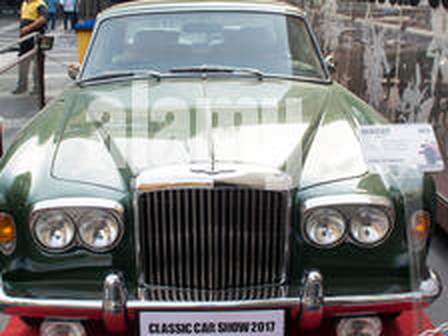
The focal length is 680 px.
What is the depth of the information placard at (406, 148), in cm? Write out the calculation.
Endpoints: (361, 150), (441, 151)
Actual span ≈ 33.8 cm
Span in the image = sqrt((441 - 361)^2 + (151 - 150)^2) = 80 px
Depth = focal length * actual span / span in the image = 680 * 33.8 / 80 = 287.3 cm
